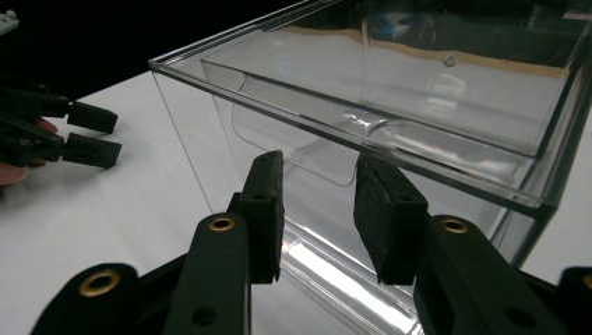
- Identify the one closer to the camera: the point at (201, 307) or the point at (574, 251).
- the point at (201, 307)
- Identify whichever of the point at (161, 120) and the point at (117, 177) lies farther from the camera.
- the point at (161, 120)
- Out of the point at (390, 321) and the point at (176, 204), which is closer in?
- the point at (390, 321)
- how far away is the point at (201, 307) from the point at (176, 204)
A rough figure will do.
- 0.19 m
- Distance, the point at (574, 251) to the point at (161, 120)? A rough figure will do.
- 0.36 m
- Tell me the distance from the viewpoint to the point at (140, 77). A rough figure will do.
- 0.43 m
